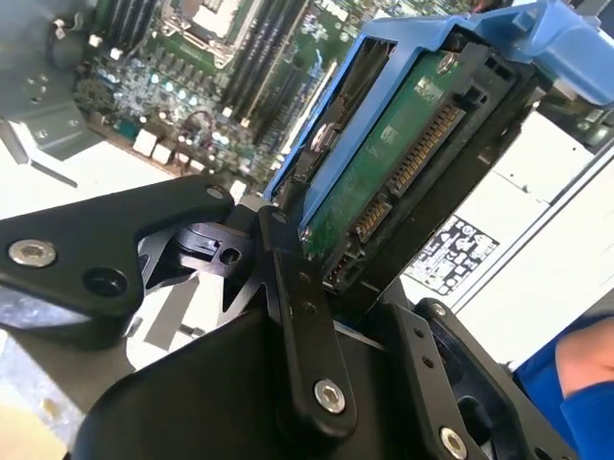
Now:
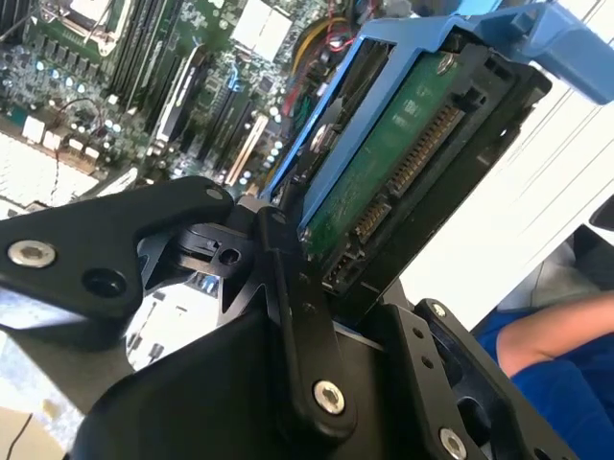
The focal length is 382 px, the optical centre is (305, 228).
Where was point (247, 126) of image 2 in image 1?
hidden
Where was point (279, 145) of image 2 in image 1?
hidden
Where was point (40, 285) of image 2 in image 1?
on the gripper
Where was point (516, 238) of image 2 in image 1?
[607, 251]
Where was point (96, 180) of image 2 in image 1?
hidden
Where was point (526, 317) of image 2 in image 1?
[585, 329]
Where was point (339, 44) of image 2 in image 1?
hidden
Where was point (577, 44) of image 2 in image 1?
moved
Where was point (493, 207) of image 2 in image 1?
[587, 220]
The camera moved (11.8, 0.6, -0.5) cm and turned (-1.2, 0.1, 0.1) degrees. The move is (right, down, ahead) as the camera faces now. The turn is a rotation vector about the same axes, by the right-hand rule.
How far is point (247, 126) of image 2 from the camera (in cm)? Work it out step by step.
In image 1: hidden, so can't triangulate
Depth by eye ≈ 40.9 cm
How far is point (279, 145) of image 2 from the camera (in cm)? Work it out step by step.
In image 1: hidden, so can't triangulate
Depth by eye ≈ 42.3 cm
